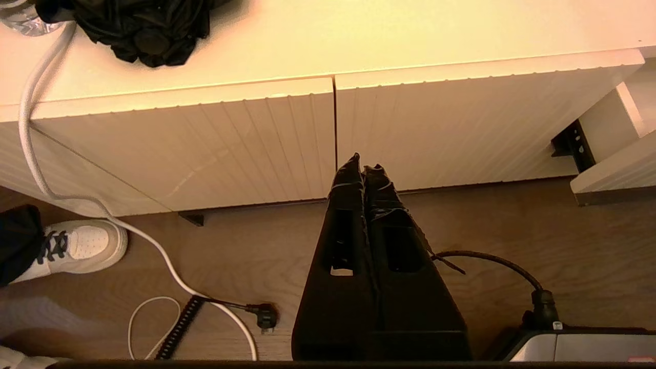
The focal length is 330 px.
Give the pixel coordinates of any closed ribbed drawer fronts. (246, 148)
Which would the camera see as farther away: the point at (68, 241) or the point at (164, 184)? The point at (68, 241)
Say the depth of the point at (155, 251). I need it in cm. 73.2 cm
